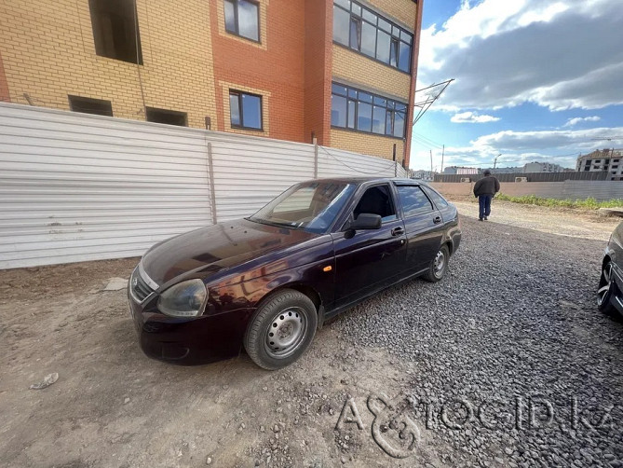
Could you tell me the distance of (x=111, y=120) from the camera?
4608mm

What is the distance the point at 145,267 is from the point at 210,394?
125 centimetres

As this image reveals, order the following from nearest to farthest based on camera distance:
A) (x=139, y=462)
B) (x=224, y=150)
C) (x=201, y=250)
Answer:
(x=139, y=462) → (x=201, y=250) → (x=224, y=150)

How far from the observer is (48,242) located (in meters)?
4.29

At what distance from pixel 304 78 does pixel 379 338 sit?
9822 millimetres

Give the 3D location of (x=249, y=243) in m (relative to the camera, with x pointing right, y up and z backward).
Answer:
(-0.58, -0.09, -2.42)

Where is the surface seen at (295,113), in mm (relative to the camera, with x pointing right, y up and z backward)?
(-582, 4451, -9694)

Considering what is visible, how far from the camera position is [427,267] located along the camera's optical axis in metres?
3.85

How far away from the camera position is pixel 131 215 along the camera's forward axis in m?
4.98

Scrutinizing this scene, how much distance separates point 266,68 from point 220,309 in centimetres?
912

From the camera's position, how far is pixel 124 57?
6805mm

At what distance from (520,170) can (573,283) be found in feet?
290

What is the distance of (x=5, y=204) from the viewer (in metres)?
3.96

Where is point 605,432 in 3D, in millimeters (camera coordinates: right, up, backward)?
(1886, -1268, -1687)

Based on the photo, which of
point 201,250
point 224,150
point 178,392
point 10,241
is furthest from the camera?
point 224,150

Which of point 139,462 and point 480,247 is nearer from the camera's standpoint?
point 139,462

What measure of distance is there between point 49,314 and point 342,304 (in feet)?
11.3

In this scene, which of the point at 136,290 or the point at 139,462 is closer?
the point at 139,462

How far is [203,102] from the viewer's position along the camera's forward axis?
297 inches

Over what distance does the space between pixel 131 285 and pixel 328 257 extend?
1.79 m

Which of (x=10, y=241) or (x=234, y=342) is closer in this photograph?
(x=234, y=342)

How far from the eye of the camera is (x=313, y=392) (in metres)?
2.04

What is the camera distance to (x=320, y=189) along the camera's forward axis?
3285 mm
